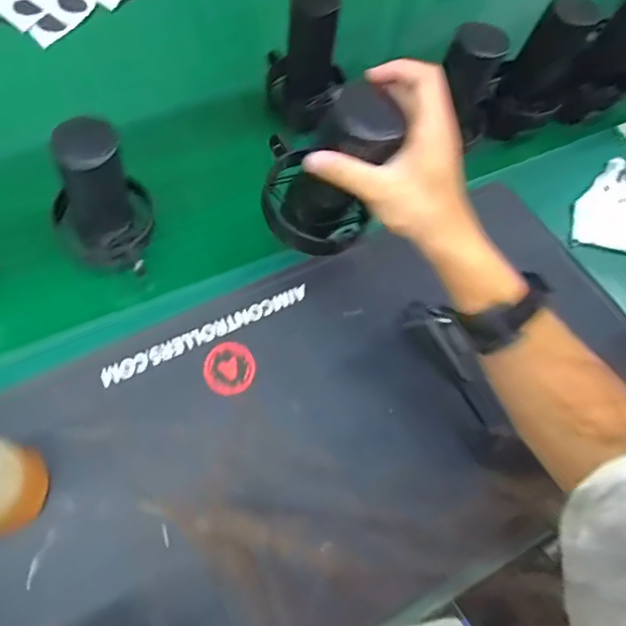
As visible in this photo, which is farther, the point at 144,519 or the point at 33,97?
the point at 33,97

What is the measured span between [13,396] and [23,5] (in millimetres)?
589

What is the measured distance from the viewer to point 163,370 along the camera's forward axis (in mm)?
464

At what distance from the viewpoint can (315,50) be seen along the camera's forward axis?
0.54 meters

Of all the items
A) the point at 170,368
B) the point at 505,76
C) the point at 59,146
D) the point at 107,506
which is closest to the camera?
the point at 59,146

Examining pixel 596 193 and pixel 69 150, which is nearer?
pixel 69 150

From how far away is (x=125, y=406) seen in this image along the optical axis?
1.466 feet

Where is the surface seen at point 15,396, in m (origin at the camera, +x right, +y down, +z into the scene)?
(-0.259, 0.072, 0.410)

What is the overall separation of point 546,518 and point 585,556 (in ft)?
0.32

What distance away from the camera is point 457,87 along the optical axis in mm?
561

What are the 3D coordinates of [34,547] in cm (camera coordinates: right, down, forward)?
(-22.0, 18.3, 38.3)

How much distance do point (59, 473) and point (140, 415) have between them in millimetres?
80

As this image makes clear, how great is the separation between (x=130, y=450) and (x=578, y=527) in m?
0.35

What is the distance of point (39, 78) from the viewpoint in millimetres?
659

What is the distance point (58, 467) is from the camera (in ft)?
1.34

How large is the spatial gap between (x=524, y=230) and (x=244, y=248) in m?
0.34

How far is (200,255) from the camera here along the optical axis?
1.848 ft

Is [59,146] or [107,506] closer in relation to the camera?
[59,146]

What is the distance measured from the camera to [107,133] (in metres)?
0.39

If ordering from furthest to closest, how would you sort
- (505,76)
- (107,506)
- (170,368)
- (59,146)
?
(505,76)
(170,368)
(107,506)
(59,146)

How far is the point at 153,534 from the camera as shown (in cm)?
42.9

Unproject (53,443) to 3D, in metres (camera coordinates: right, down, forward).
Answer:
(-0.223, 0.111, 0.411)

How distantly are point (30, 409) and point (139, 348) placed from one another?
0.346 ft
